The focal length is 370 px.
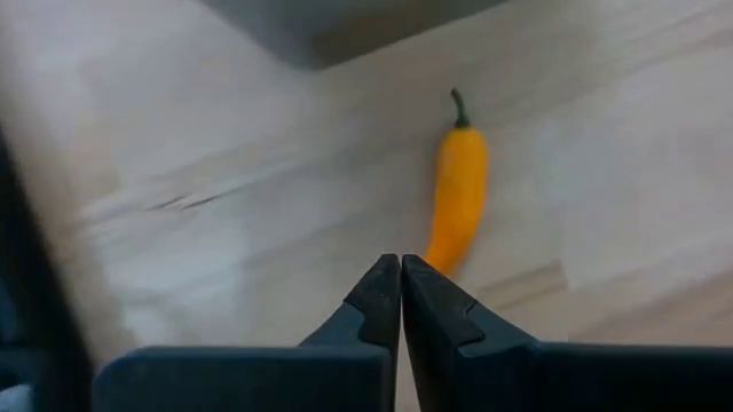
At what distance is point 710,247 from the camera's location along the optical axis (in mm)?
134

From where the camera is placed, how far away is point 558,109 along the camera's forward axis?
13.1cm

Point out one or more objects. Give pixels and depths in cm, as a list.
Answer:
- orange chilli (458, 189): 12.3 cm

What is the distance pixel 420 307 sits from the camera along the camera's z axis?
0.252 ft

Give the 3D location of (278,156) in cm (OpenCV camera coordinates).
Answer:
(-3.3, -1.9, 13.5)

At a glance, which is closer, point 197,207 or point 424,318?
point 424,318

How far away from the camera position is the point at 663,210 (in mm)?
133

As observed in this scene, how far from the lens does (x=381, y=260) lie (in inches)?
3.92

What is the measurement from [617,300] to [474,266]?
55mm

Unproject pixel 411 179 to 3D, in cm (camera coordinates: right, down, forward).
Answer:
(1.6, -1.1, 13.4)

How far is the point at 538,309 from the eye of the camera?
13.7 centimetres

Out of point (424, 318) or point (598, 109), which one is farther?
point (598, 109)

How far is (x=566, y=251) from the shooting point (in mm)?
135

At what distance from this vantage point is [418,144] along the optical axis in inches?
5.24

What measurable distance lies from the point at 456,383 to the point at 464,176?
0.077m

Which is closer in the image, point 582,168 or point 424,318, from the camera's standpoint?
point 424,318

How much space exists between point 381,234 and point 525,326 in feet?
0.209

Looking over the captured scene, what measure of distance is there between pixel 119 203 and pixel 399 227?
105 mm
